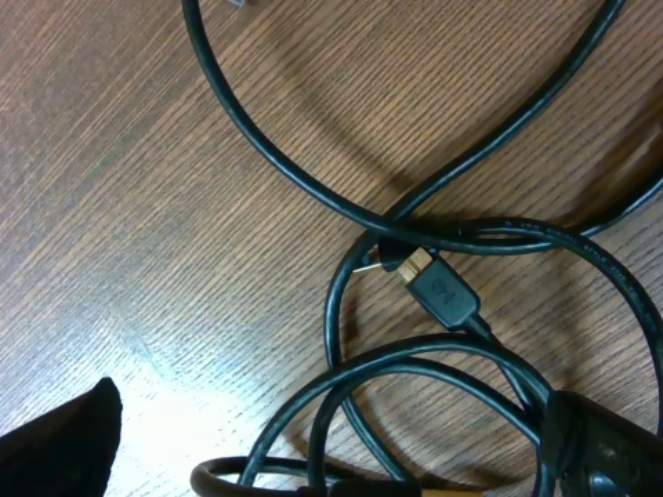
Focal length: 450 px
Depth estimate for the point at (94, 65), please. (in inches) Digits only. 7.6
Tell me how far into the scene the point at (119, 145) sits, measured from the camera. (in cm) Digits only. 19.2
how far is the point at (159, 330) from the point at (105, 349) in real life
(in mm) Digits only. 29
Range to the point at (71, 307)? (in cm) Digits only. 20.1
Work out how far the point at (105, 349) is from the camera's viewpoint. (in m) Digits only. 0.197
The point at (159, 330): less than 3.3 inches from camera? No.
